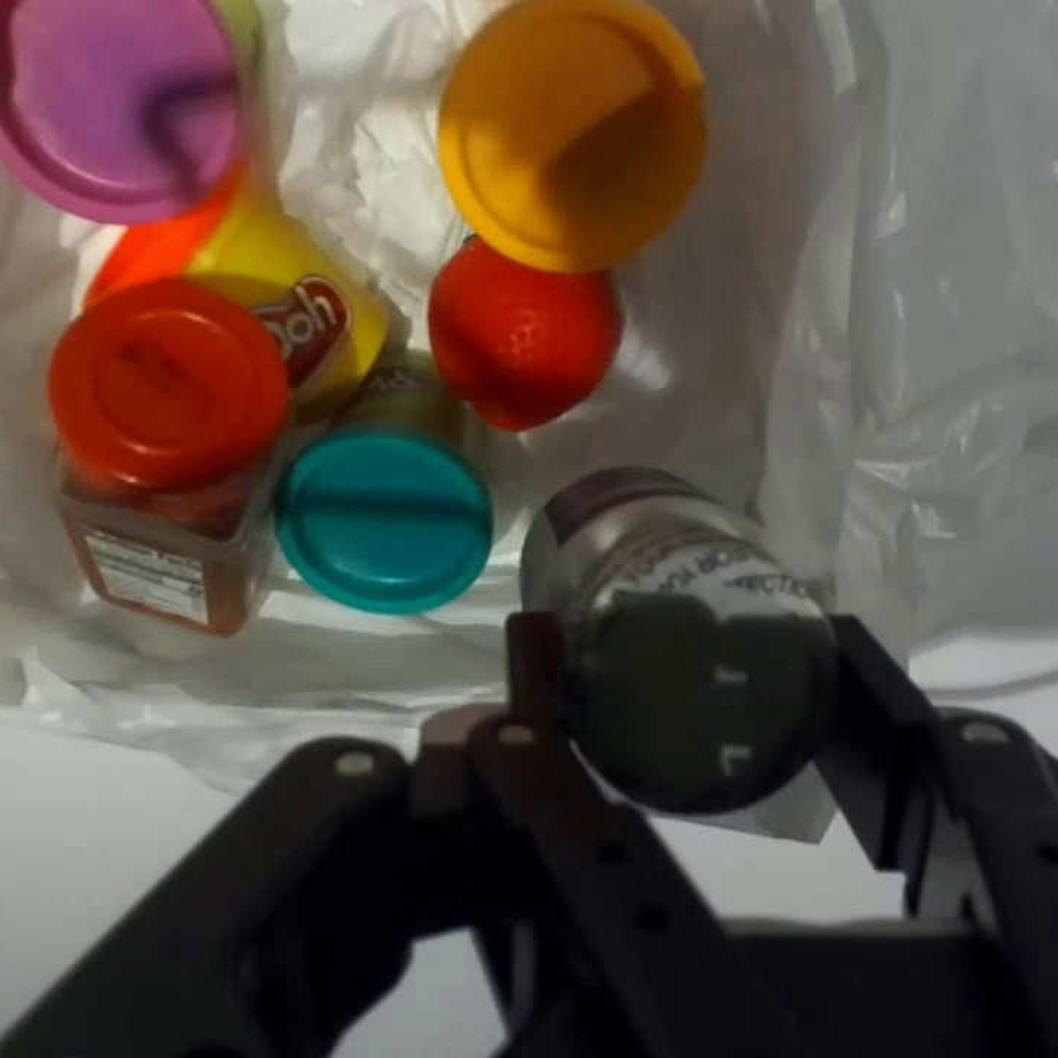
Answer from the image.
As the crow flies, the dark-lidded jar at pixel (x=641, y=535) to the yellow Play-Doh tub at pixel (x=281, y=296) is 11.3 cm.
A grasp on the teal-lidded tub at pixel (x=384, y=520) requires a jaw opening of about 4.6 cm.
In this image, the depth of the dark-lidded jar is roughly 15.9 cm.
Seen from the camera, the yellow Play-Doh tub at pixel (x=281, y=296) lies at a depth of 23.3 cm.
